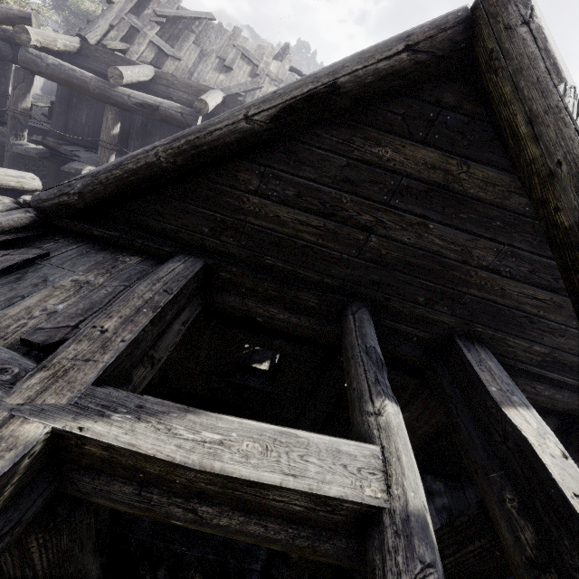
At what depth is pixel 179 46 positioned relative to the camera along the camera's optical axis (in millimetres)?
10859

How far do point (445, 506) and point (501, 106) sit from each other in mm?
6175

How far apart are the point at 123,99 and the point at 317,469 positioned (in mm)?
9895

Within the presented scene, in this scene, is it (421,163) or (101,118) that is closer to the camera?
(421,163)

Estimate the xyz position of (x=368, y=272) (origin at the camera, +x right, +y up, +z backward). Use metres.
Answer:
(1.04, 0.22, -3.79)

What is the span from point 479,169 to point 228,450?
3613 mm

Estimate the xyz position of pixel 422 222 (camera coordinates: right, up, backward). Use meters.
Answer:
(1.58, 0.80, -3.45)

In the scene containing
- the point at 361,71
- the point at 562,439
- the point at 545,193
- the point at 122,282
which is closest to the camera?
the point at 545,193

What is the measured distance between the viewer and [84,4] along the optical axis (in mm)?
19469

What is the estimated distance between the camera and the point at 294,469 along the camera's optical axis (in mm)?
1729

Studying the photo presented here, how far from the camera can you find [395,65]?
2.66 m

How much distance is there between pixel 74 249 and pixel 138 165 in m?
1.34

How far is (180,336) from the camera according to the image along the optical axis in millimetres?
3393

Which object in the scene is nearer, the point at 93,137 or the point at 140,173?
the point at 140,173

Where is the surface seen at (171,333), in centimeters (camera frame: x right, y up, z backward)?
(-129, -48, -317)

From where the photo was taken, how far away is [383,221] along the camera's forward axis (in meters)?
3.50

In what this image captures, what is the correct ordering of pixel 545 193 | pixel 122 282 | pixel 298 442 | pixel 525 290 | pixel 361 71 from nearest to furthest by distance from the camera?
pixel 298 442 → pixel 545 193 → pixel 361 71 → pixel 122 282 → pixel 525 290

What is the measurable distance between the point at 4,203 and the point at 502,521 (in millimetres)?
6384

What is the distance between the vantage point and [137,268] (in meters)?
3.45

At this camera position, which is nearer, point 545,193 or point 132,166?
point 545,193

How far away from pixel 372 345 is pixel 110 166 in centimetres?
362

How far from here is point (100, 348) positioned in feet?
7.14

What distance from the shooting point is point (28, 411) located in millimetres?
1656
